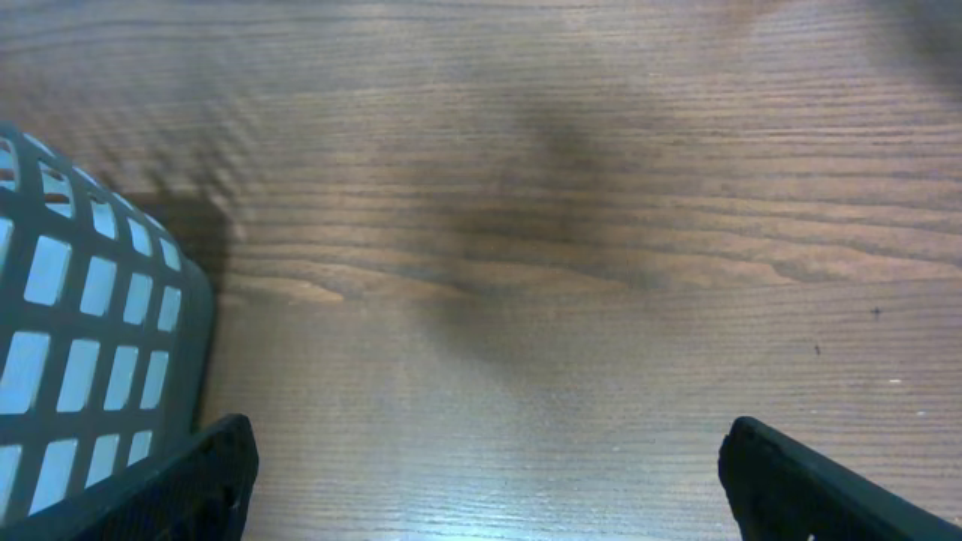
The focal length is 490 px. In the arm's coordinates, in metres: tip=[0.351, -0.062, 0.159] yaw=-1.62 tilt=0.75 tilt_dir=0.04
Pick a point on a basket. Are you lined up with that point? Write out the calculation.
Basket: at (105, 292)
Spot straight below the gripper: (505, 428)
Gap right in the image ≈ -0.156 m
Gap up in the image ≈ 0.050 m
Image right, in the arm's axes = (cos(yaw), sin(yaw)) = (cos(-1.62), sin(-1.62)) = (-0.049, -0.999)
Image up, in the arm's axes = (-sin(yaw), cos(yaw)) = (0.999, -0.049)
Move = gap right * image right + gap up * image up = -0.156 * (-0.049, -0.999) + 0.050 * (0.999, -0.049) = (0.058, 0.153) m
Target = tip + move = (0.351, -0.062) + (0.058, 0.153) = (0.409, 0.091) m
Distance to move = sqrt(0.058^2 + 0.153^2) = 0.164 m
Lined up (within 0.02 m)? 0.164 >= 0.02, so no
